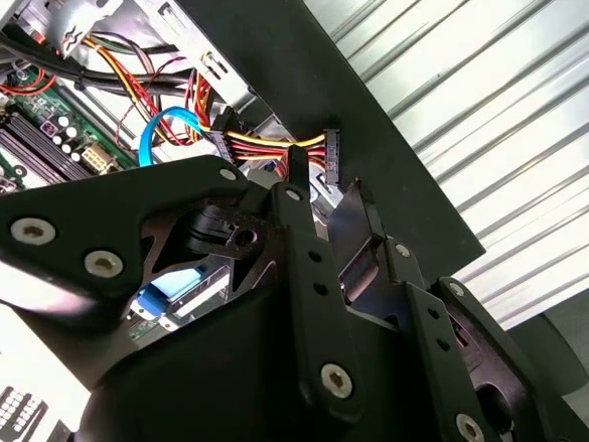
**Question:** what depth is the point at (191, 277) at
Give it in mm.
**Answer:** Around 224 mm

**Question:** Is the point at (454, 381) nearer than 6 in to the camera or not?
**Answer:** Yes

